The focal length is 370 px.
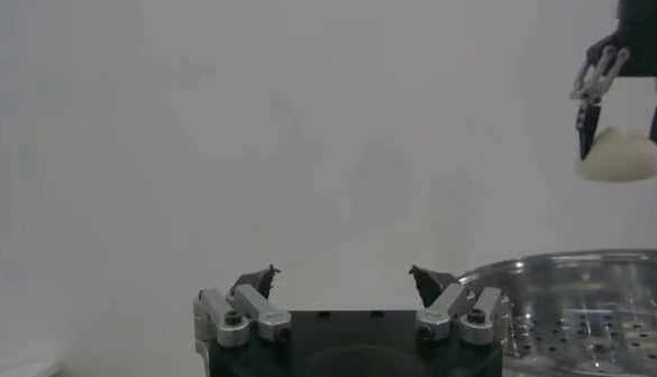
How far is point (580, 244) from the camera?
27.99 inches

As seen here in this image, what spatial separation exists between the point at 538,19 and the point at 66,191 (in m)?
0.91

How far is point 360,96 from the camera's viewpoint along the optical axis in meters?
0.66

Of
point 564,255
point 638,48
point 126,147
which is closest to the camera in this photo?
point 638,48

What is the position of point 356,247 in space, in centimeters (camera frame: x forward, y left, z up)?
(68.4, -5.3, -10.9)

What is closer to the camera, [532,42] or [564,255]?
[564,255]

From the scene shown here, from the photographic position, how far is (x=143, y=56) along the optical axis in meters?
0.63

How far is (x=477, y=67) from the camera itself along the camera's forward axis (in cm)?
67.5

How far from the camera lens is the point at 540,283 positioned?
1.502ft

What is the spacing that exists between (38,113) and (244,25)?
1.267ft

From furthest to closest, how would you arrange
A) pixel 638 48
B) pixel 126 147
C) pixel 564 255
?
pixel 126 147 → pixel 564 255 → pixel 638 48

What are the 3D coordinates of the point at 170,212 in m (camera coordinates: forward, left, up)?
(0.655, 0.284, -0.043)

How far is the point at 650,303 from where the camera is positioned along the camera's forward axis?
0.40 m

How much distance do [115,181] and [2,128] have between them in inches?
8.09

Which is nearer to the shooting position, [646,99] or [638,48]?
[638,48]

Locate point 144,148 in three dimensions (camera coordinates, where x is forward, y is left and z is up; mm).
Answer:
(642, 324, 70)

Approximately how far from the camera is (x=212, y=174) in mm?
655

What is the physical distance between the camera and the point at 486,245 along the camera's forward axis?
0.70m

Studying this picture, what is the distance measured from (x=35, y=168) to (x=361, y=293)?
0.62 metres

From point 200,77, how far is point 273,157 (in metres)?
0.19

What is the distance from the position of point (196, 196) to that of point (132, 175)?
117 millimetres

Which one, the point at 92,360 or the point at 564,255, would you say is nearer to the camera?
the point at 564,255

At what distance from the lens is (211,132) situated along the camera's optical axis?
64.8 cm
